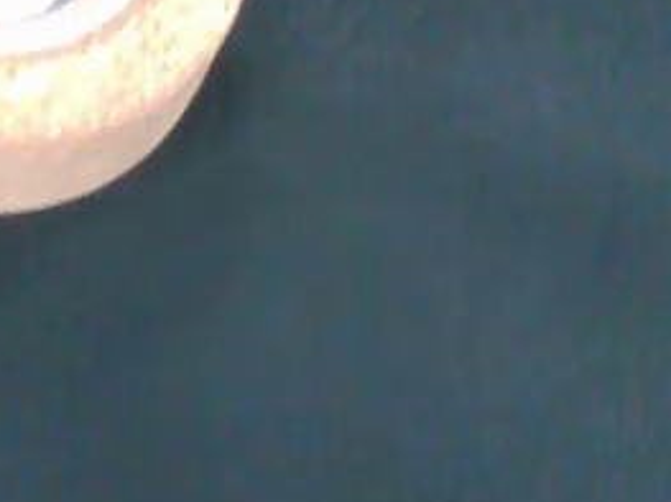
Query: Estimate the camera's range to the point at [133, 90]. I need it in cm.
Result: ~22.3 centimetres
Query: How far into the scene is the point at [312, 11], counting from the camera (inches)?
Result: ~10.7 inches
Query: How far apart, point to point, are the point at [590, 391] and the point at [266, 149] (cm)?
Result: ~6.8 centimetres
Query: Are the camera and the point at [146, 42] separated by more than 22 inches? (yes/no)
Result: no
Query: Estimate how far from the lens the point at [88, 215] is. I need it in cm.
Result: ~24.6 centimetres
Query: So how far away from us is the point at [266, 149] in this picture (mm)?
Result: ~260 millimetres
